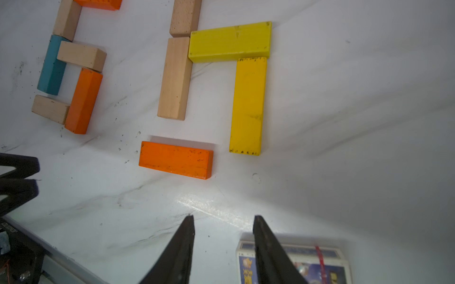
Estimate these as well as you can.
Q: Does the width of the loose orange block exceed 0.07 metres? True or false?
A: false
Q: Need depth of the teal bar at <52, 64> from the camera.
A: 0.255 metres
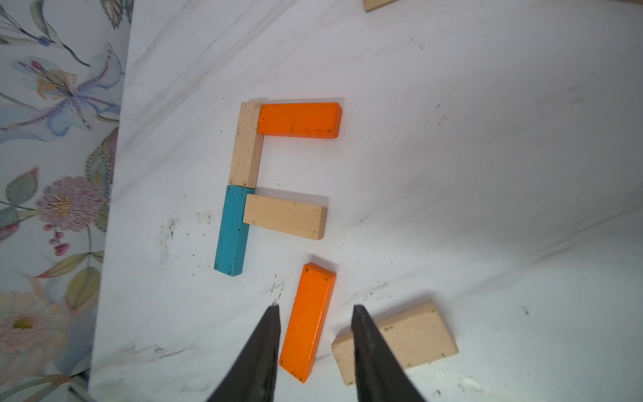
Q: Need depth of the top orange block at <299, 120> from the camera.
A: 0.221 metres
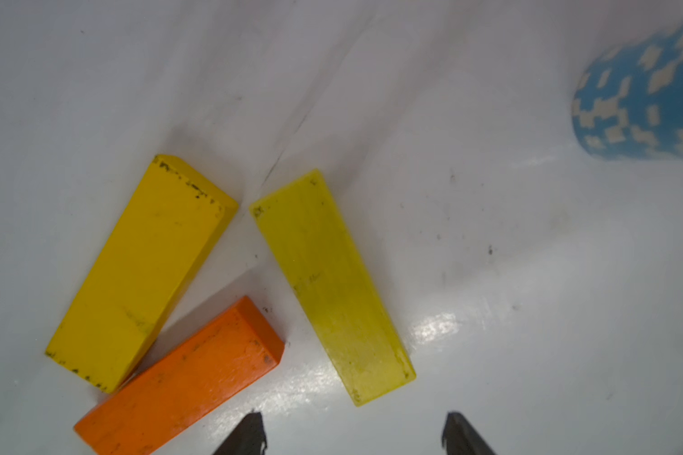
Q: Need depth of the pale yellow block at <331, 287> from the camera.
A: 0.114 metres
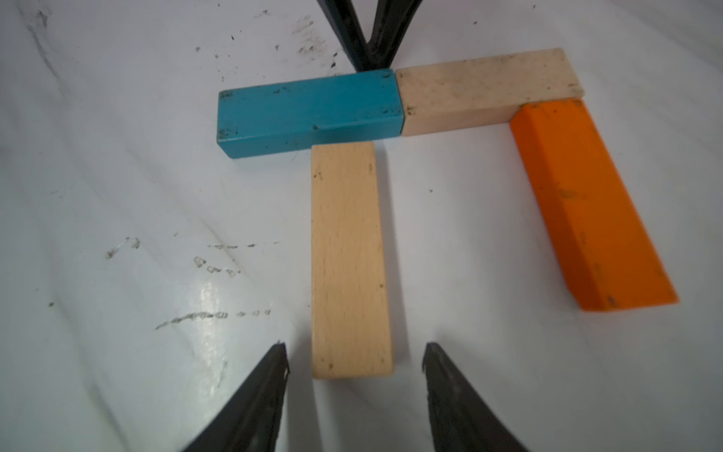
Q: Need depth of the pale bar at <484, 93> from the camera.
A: 0.123 metres
